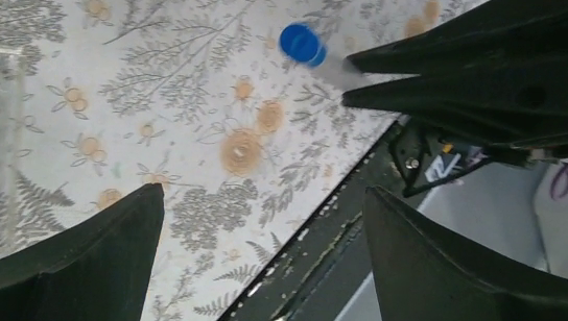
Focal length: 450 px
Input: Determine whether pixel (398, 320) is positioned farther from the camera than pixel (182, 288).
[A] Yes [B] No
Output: [B]
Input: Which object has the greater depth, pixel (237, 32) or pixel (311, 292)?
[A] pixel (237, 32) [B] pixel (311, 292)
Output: [B]
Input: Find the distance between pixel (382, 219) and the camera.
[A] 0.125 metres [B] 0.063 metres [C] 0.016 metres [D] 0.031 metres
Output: [A]
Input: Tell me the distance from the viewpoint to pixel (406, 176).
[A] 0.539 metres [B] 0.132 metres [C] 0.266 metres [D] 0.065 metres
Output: [A]
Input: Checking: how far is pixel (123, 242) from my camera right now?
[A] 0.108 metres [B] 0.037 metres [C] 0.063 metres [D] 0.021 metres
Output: [A]
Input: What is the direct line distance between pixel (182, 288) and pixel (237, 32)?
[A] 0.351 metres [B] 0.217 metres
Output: [B]
